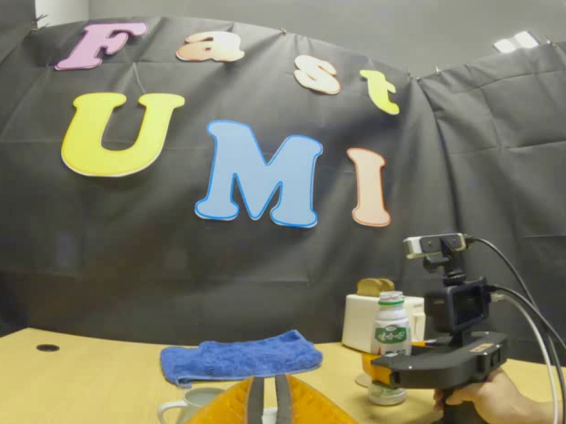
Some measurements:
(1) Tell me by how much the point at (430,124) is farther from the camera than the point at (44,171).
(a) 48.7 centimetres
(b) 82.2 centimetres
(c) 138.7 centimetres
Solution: a
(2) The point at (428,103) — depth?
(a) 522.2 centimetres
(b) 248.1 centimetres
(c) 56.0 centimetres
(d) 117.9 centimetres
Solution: d
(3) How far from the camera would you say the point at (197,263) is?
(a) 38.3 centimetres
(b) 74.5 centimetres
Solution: b
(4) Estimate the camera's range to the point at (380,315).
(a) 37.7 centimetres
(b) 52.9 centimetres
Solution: a
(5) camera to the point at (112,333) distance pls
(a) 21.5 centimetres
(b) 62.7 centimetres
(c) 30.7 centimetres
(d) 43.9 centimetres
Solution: b
